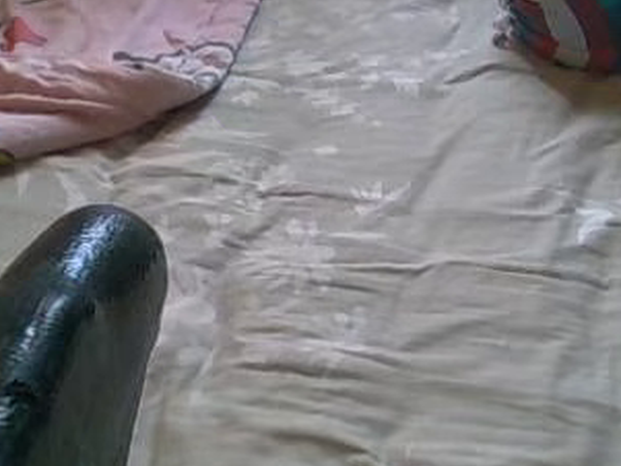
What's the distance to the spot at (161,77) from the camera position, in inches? The depth is 32.6 inches.
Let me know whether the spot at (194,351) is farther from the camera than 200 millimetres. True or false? True.
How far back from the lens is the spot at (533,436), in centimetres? Depth: 52.4 centimetres.
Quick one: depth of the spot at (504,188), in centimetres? It's roughly 74.2 centimetres from the lens.
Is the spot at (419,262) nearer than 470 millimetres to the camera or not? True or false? False.
